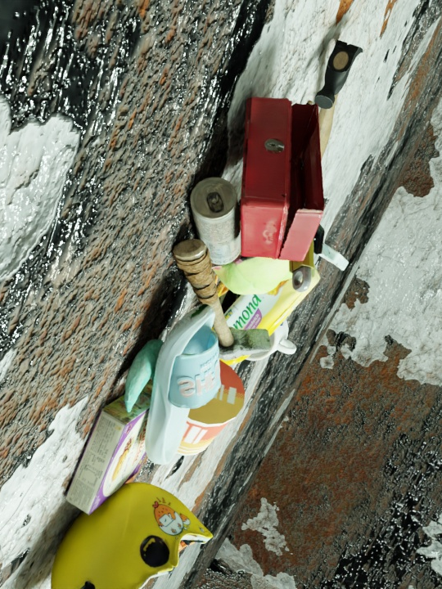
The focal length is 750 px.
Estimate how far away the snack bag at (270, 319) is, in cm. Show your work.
Edge pixels: (312, 262), (222, 360)
True size across the line of sight ~ 22.0 cm
Size in pixels = sqrt((312 - 222)**2 + (360 - 262)**2) = 133 px
Distance = focal length * true size / size in pixels = 750 * 22.0 / 133 = 124.1 cm
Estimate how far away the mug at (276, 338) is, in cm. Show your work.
Edge pixels: (247, 360), (288, 321)
True size across the line of sight ~ 10.5 cm
Size in pixels = sqrt((288 - 247)**2 + (360 - 321)**2) = 57 px
Distance = focal length * true size / size in pixels = 750 * 10.5 / 57 = 138.2 cm
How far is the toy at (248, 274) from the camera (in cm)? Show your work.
Edge pixels: (216, 275), (291, 272)
True size across the line of sight ~ 10.6 cm
Size in pixels = sqrt((291 - 216)**2 + (275 - 272)**2) = 75 px
Distance = focal length * true size / size in pixels = 750 * 10.6 / 75 = 106.0 cm
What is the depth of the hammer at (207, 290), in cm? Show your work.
Edge pixels: (193, 238), (249, 353)
True size across the line of sight ~ 17.2 cm
Size in pixels = sqrt((249 - 193)**2 + (353 - 238)**2) = 128 px
Distance = focal length * true size / size in pixels = 750 * 17.2 / 128 = 100.8 cm
